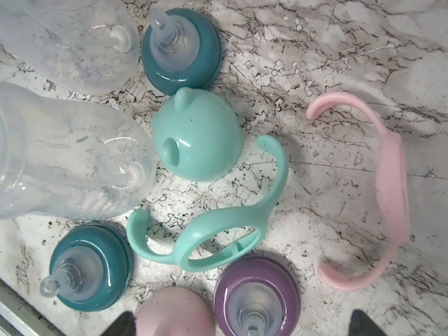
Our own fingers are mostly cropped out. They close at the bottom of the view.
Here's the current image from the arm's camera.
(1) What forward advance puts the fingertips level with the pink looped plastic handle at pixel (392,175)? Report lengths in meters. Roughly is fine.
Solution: About 0.08 meters.
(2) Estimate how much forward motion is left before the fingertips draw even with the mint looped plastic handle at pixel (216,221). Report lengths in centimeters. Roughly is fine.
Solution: Roughly 8 centimeters ahead of the tips.
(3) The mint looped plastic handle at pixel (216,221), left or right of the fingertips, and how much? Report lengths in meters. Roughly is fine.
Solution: Maybe 0.02 meters left.
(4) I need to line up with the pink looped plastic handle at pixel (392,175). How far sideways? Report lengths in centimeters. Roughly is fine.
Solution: Close to 9 centimeters right.
